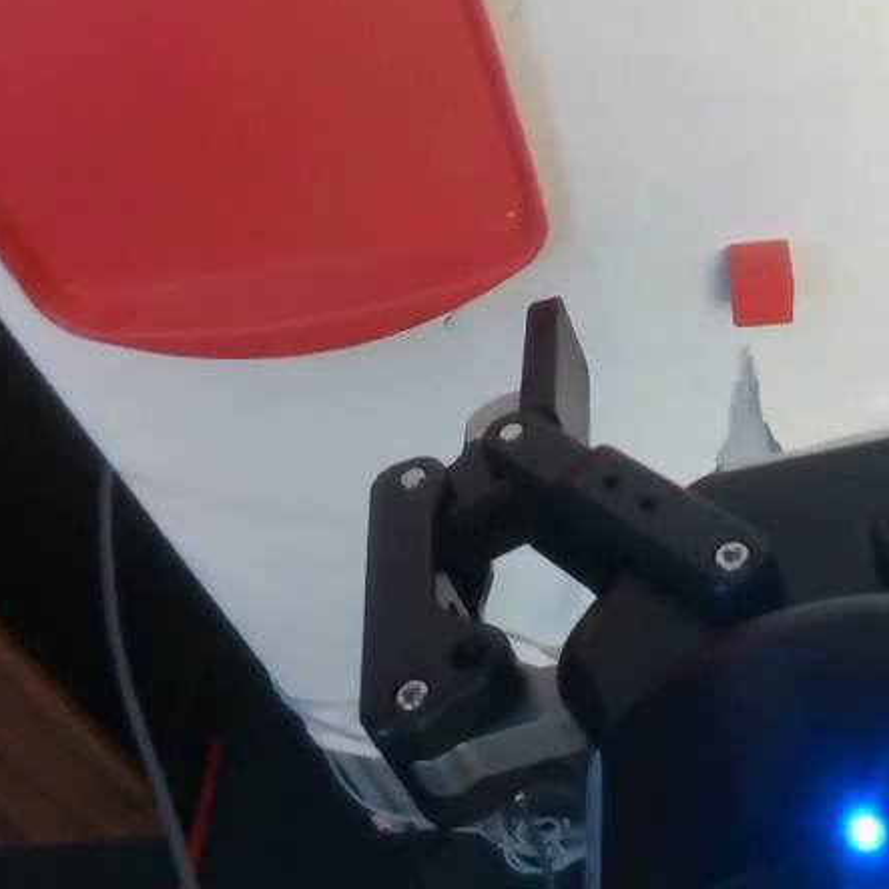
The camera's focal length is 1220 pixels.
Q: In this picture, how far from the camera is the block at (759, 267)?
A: 57.7 cm.
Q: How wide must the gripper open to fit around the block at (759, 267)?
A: 2.9 cm.
